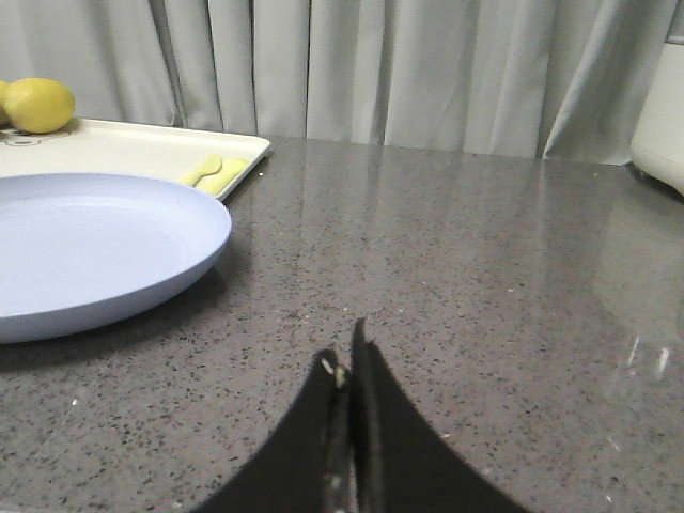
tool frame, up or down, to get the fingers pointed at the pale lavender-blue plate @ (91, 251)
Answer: down
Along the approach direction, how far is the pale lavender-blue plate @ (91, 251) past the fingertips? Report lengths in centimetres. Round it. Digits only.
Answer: 25
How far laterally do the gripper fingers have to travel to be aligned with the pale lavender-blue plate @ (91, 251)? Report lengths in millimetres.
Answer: left: 178
